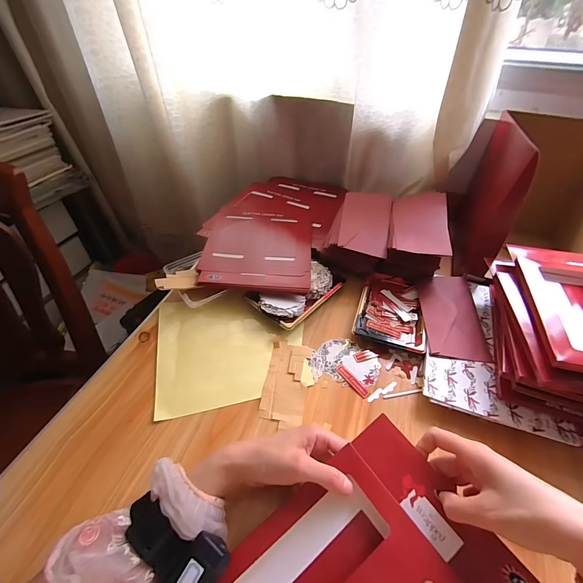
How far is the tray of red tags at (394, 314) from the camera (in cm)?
53.4
